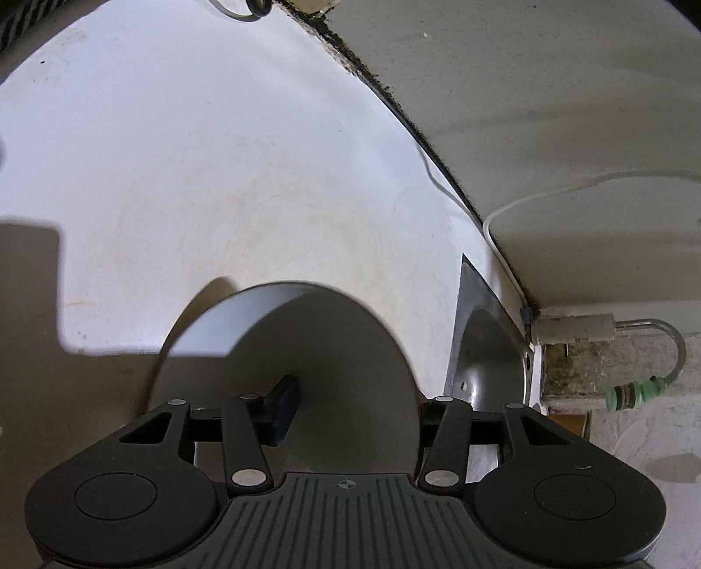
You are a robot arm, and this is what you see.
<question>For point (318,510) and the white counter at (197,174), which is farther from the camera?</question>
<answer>the white counter at (197,174)</answer>
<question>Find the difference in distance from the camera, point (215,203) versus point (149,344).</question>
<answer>1.2 inches</answer>
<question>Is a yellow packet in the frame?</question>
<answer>no</answer>
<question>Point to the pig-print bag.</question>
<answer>I can't spot any pig-print bag.</answer>
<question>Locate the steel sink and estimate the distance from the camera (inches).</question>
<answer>(486,363), 25.5 inches</answer>
